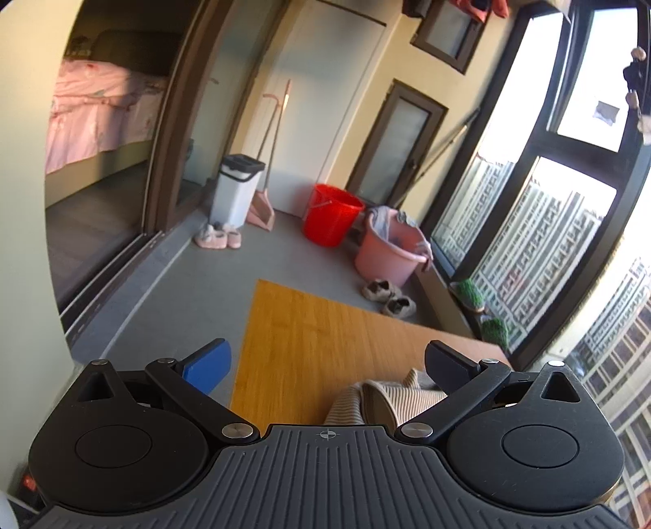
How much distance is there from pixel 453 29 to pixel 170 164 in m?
1.97

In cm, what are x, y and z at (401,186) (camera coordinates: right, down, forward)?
(52.7, -58.5, 201.8)

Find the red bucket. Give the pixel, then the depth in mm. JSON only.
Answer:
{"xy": [332, 219], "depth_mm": 1795}

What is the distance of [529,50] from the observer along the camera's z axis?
1.29m

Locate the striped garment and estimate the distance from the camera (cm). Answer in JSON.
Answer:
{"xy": [378, 401], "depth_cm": 29.3}

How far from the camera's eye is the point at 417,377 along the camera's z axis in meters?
0.36

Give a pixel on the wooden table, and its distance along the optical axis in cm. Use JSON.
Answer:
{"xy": [309, 342], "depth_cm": 39.8}

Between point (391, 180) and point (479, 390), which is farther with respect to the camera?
point (391, 180)

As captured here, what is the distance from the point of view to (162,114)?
0.90 meters

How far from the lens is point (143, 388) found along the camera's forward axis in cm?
8.1

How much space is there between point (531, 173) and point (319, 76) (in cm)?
136.5

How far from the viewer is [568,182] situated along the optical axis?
99.5 centimetres

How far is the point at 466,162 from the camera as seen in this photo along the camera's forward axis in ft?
6.04

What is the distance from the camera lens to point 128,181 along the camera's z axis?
1491 mm

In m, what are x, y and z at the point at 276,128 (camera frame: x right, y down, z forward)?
(-0.302, -0.851, 1.675)

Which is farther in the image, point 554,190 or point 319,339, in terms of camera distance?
point 554,190

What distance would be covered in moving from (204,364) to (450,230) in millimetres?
2053

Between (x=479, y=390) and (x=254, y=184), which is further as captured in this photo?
(x=254, y=184)

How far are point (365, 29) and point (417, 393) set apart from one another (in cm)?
201.9

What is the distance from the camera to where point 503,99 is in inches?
61.80
